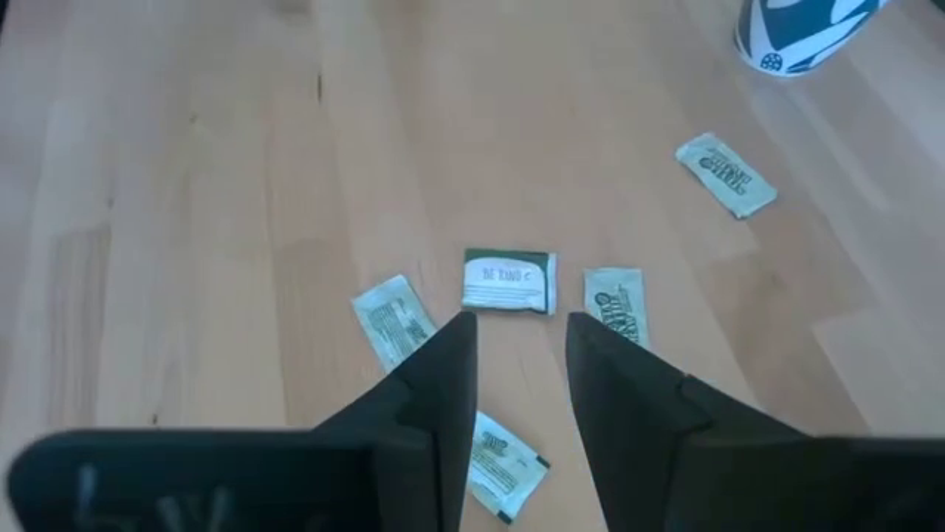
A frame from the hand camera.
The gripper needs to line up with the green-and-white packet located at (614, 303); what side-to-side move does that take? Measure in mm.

69 to the right

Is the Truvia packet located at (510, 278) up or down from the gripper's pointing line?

down

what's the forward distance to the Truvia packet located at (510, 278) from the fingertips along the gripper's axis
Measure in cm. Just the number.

15.5

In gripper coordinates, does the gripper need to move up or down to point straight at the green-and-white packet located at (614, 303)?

down

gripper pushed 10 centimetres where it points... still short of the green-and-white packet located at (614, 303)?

yes

